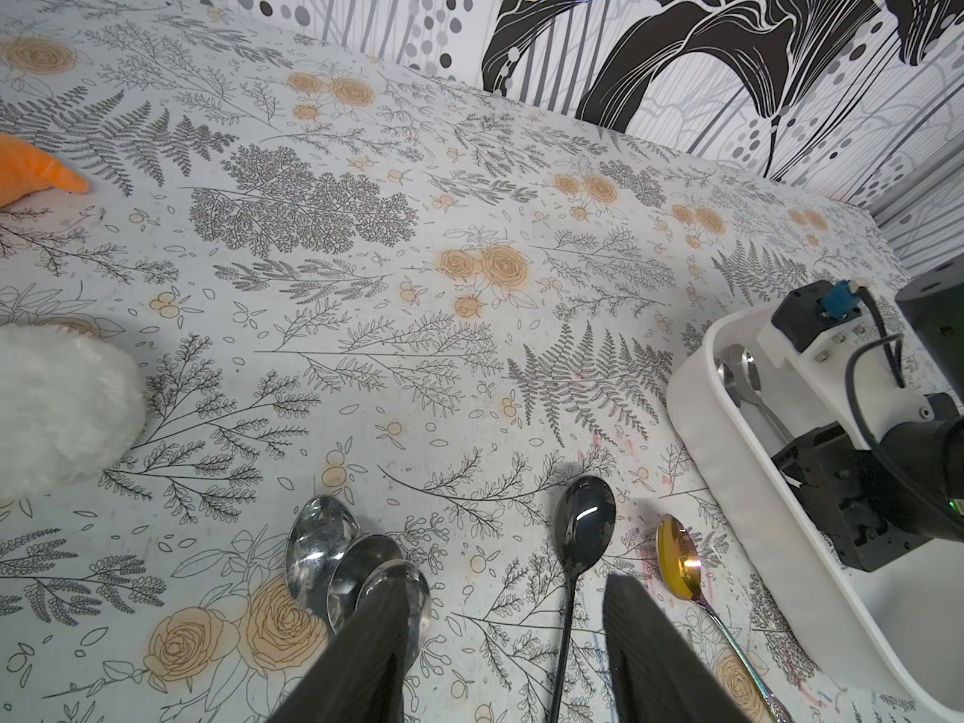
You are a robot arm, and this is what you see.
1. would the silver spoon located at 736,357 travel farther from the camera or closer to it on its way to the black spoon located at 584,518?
Closer
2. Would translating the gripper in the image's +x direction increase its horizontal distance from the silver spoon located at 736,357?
No
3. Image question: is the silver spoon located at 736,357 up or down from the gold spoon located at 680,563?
Up
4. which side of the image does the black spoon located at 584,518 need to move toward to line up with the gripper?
Left
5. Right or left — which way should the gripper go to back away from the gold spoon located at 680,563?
Left
